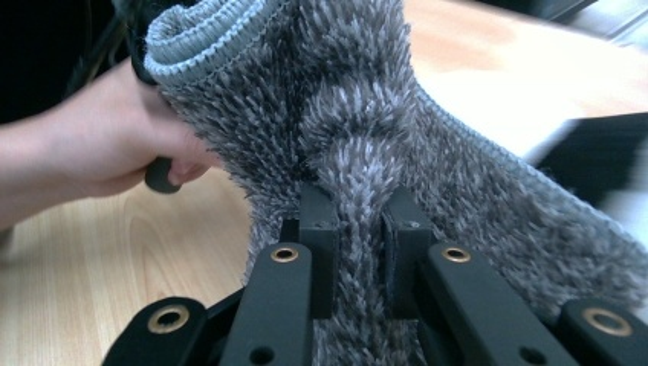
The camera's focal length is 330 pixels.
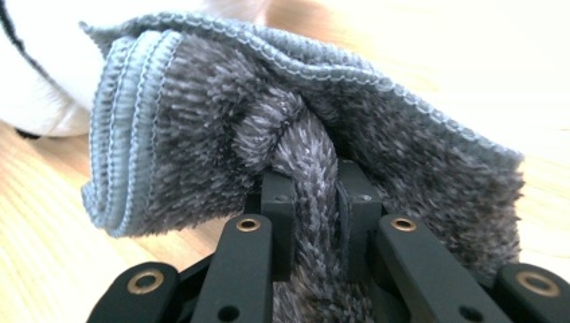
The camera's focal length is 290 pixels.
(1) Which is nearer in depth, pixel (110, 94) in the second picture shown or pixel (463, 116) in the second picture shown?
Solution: pixel (110, 94) in the second picture shown
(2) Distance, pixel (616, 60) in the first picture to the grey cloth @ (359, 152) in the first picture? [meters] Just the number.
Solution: 0.378
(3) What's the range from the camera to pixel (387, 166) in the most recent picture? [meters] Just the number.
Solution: 0.090
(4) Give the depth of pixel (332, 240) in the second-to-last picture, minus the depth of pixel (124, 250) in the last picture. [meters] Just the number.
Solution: -0.093
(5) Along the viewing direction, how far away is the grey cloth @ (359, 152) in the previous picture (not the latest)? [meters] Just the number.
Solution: 0.085
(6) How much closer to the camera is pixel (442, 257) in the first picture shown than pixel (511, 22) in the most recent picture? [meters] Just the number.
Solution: 0.108
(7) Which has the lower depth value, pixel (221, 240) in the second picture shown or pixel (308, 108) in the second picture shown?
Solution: pixel (221, 240) in the second picture shown
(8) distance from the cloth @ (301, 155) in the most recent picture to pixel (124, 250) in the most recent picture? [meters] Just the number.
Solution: 0.139
